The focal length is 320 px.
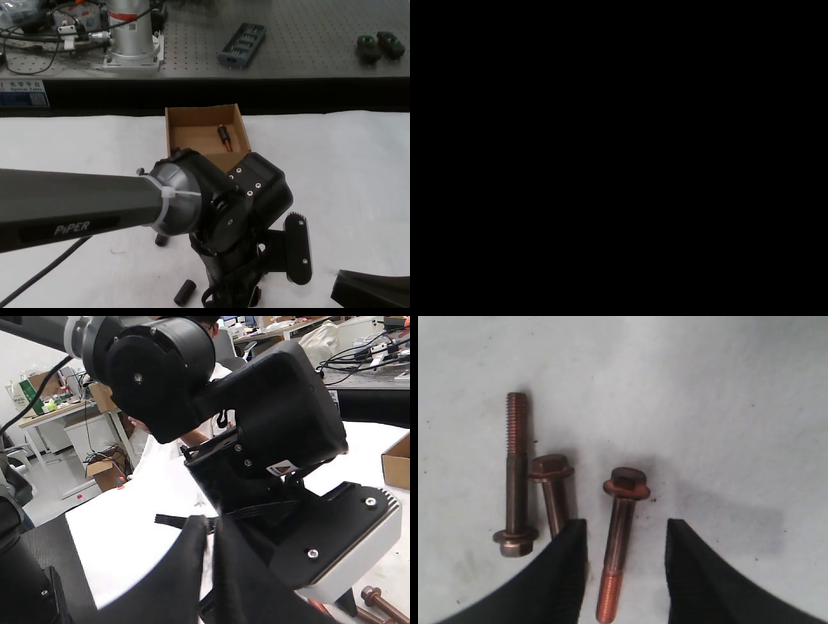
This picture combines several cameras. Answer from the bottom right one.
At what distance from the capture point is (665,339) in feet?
0.449

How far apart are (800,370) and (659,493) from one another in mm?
78

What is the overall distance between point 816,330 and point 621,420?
0.086m

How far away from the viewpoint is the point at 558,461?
0.147 m

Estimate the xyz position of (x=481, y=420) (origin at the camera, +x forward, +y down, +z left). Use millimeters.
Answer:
(157, -17, 70)

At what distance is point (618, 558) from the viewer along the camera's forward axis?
0.144 metres

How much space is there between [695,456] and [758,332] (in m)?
0.057

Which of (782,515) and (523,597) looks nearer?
(523,597)

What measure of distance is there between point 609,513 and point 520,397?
0.068 metres

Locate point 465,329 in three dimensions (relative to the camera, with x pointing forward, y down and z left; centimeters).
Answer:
(15.2, -6.0, 7.5)

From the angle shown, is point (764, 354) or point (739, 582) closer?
point (739, 582)

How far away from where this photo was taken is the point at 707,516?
5.73 inches

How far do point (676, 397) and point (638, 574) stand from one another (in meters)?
0.087

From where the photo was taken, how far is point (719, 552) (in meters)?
0.147

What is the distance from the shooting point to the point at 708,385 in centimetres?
13.7

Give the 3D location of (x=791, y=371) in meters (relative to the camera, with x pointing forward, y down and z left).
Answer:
(0.130, -0.035, -0.069)

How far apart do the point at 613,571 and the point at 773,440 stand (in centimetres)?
9.1

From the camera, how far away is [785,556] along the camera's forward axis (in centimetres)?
14.2

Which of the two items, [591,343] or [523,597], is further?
[591,343]

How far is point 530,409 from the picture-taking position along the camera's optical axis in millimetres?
152

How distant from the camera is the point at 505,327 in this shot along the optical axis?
0.487 feet
